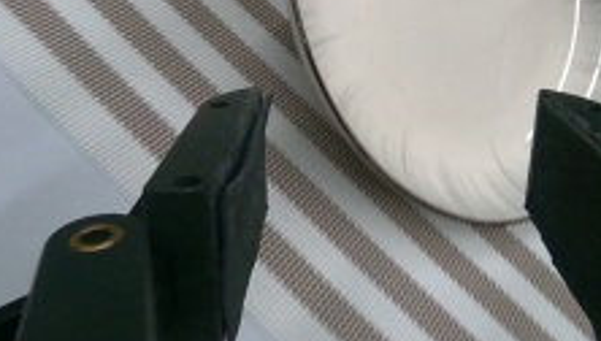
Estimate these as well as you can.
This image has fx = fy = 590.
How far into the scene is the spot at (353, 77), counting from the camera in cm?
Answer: 20.1 cm.
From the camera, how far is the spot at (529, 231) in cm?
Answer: 22.8 cm.
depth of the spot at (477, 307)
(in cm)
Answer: 20.8 cm.
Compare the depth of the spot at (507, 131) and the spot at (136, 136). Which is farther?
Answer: The spot at (507, 131).
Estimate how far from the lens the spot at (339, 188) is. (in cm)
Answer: 21.0 cm.
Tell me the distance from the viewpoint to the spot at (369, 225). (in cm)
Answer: 20.8 cm.
